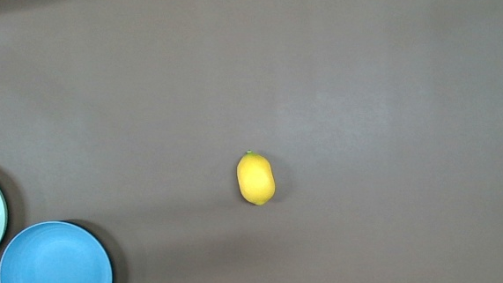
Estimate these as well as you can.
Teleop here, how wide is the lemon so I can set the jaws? 2.1 inches
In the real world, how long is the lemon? 3.5 inches
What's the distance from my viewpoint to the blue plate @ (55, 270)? 23.8 inches
